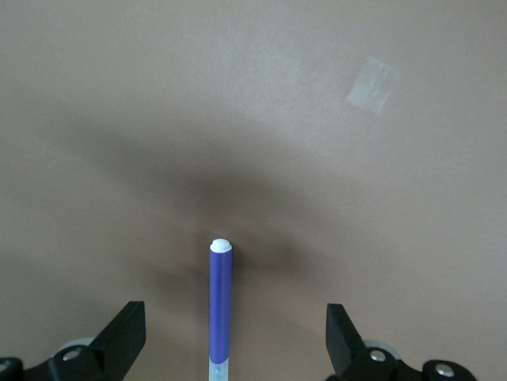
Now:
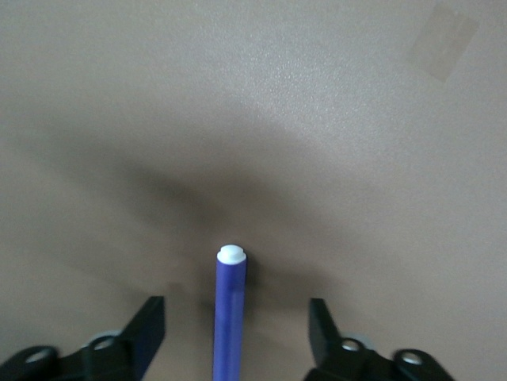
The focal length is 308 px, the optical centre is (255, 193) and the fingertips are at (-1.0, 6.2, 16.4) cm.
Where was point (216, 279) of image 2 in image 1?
[210, 267]
